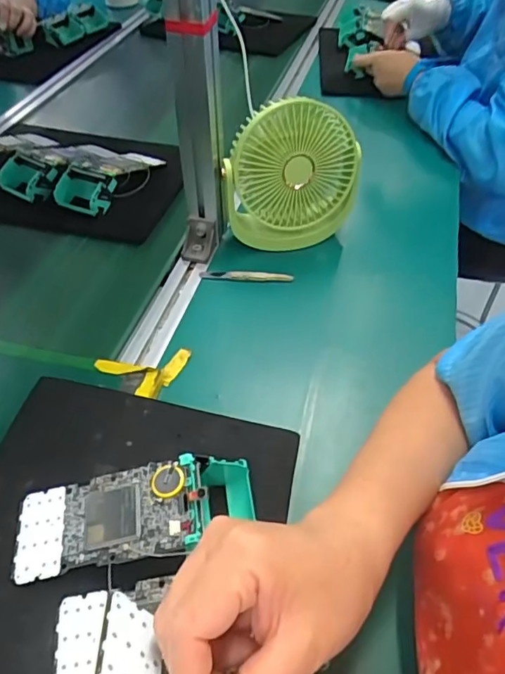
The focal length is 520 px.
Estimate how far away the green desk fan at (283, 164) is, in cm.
62.3
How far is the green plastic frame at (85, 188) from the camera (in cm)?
69.7
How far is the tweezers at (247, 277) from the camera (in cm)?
62.7
